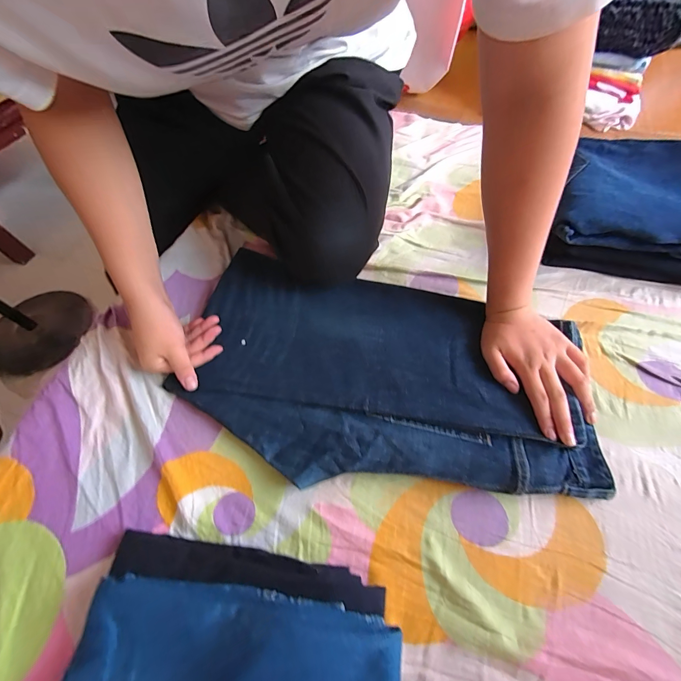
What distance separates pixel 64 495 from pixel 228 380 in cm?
20.6

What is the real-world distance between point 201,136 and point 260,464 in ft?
1.705

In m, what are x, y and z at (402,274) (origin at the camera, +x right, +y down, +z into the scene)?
(0.096, -0.102, 0.499)

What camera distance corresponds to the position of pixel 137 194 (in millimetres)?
395

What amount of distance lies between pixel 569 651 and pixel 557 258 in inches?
17.78

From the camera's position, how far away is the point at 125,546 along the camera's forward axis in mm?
321

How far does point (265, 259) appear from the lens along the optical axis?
1.600 feet

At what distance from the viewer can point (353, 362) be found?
1.364 ft

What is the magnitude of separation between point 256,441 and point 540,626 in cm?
32.3

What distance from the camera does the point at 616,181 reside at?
469 millimetres

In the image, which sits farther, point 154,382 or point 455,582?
point 154,382

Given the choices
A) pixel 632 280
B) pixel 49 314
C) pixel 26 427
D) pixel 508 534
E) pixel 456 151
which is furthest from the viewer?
pixel 49 314

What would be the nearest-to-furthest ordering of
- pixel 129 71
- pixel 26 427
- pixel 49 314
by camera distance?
1. pixel 129 71
2. pixel 26 427
3. pixel 49 314

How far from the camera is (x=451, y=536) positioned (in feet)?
1.101

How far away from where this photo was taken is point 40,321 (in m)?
1.118

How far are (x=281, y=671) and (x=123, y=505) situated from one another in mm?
227

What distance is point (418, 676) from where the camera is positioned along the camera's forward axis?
0.931 feet

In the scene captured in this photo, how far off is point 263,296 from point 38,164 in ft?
5.197

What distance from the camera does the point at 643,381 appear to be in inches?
15.58

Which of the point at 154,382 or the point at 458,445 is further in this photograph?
the point at 154,382

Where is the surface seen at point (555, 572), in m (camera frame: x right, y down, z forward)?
(0.209, 0.225, 0.314)

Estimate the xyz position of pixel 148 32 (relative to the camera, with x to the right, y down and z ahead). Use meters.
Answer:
(-0.131, -0.210, 0.220)

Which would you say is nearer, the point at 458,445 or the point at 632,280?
the point at 458,445
